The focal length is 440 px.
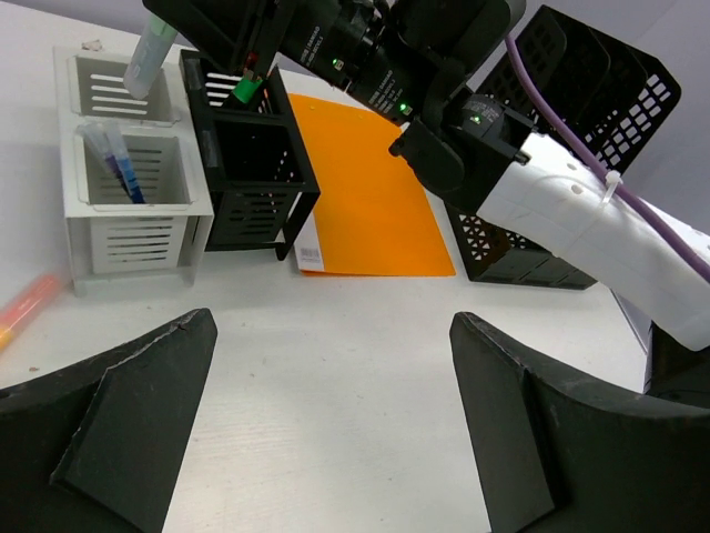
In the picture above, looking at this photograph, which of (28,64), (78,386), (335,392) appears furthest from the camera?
(28,64)

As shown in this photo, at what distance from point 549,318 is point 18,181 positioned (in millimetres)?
710

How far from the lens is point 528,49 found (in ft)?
1.884

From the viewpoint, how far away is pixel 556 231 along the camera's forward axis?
0.992ft

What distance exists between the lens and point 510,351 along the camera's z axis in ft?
0.337

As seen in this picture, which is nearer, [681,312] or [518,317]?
[681,312]

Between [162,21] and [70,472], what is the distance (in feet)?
1.032

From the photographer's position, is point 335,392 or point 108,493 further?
point 335,392

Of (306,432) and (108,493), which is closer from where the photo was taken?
(108,493)

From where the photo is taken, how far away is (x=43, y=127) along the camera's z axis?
0.485m

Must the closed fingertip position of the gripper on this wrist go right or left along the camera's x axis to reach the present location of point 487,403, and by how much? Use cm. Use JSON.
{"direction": "right", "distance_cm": 4.2}

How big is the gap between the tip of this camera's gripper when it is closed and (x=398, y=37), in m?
0.215

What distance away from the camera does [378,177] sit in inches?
26.31

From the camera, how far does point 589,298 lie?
0.739 metres

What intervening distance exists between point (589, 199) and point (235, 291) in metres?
0.351

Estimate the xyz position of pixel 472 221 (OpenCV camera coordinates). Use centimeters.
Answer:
(18.8, -7.4, 65.5)

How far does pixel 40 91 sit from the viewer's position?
0.507 m

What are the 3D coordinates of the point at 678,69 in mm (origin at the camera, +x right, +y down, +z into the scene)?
(583, -354, 758)

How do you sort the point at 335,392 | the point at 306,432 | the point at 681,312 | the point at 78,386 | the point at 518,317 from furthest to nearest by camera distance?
the point at 518,317 → the point at 335,392 → the point at 306,432 → the point at 681,312 → the point at 78,386

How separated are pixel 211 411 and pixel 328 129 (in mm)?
451

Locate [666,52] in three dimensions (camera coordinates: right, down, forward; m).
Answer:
(0.574, -0.392, 0.775)

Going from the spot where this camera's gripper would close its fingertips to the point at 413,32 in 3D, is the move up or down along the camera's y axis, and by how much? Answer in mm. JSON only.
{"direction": "up", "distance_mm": 164}

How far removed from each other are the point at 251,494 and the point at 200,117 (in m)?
0.351

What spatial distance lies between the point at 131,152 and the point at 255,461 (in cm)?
30.0

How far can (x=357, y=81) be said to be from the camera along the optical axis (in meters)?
0.303

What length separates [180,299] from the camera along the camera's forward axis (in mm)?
450

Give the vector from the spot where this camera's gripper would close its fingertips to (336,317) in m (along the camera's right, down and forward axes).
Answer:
(-0.006, 0.038, 0.367)
